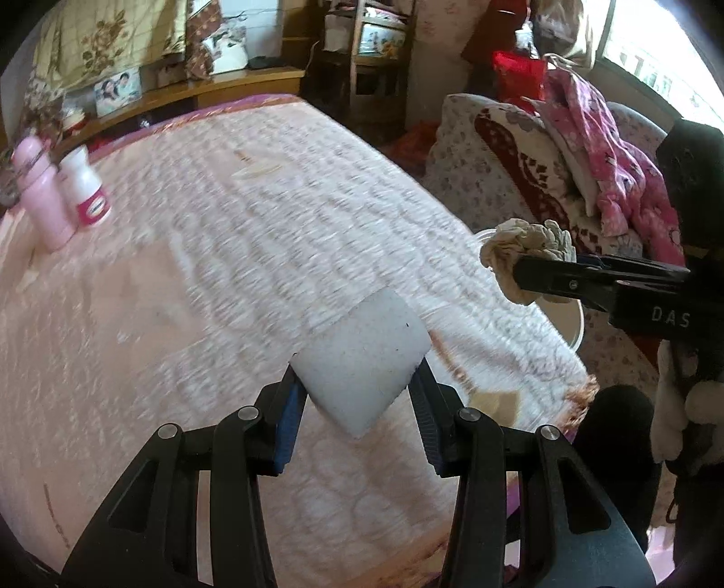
What is the true 3D distance from the white foam block at (362, 357) to the pink quilted bed at (226, 271)? No need to be exact.
179 millimeters
Estimate depth: the white foam block at (362, 357). No need to be exact.
100 millimeters
At what distance from the camera does the pink quilted bed at (226, 271) appear? No need to be exact.
227 millimeters
Estimate how far from the lens the spot at pixel (455, 215) is. No need to be exact.
972 millimeters
camera distance: the spot at pixel (549, 379) less than the spot at pixel (186, 170)? (Y/N)
Y
Is it the case that the spot at pixel (307, 316) is closer to the camera than the spot at pixel (543, 152)? (Y/N)
Y
How far apart are the spot at pixel (455, 215) and the spot at pixel (522, 340) in real space, point to point? No need to be exact.
851 millimeters
Could you estimate how far the spot at pixel (511, 107) is from the camera? No need to be exact.
626 millimeters
